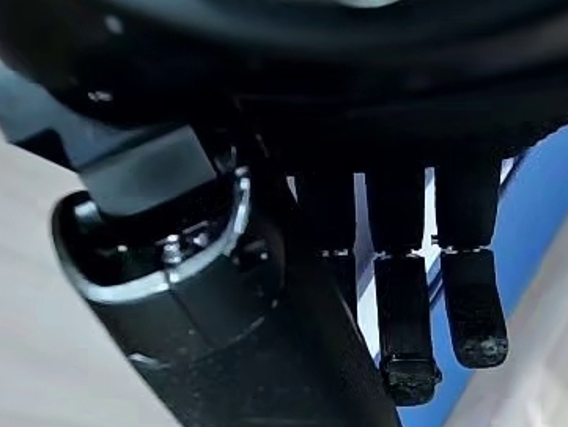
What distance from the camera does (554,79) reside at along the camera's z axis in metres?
0.06

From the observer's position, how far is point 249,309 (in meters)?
0.06

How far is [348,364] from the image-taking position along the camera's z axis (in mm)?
73

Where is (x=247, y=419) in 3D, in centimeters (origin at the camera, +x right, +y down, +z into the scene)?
(-0.6, 3.1, 6.9)

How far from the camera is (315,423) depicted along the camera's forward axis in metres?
0.07

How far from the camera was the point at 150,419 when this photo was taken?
1.333 ft

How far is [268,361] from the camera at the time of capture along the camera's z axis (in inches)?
2.55

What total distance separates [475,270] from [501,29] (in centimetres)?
9.2

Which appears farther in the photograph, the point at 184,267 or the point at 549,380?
the point at 549,380

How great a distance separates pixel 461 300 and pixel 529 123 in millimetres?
73

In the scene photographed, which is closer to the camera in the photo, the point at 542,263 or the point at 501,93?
the point at 501,93

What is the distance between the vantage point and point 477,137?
0.228ft

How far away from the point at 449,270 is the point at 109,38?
0.352 feet

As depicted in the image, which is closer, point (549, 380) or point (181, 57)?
point (181, 57)

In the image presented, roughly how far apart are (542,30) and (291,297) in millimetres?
42

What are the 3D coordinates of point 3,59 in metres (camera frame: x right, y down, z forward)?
(-0.031, -0.017, 0.061)

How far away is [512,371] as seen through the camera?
0.605 ft

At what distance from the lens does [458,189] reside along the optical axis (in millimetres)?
127

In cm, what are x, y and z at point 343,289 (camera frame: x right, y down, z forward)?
(1.6, 2.1, 13.2)
